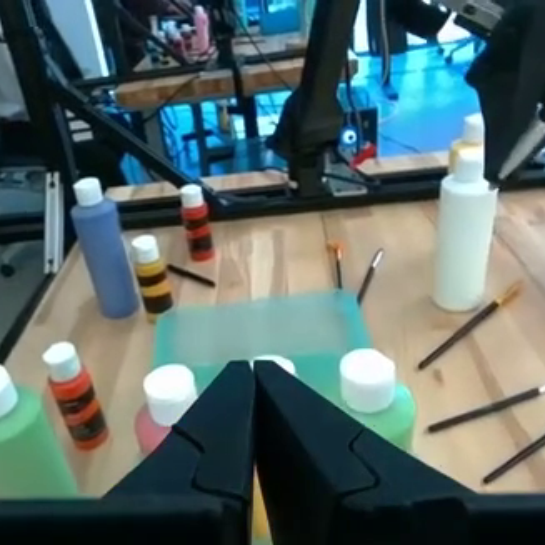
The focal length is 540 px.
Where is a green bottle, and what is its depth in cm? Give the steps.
Location: (377, 399)
Opposite edges: (340, 366), (415, 419)
Size in the image = √((415 - 340)² + (419 - 366)²) = 92 px
Actual size ≈ 4.8 cm
Depth = focal length × actual size / size in the image = 540 × 4.8 / 92 = 28.2 cm
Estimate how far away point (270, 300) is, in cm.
51.8
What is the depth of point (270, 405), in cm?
8.7
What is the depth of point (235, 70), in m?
1.66
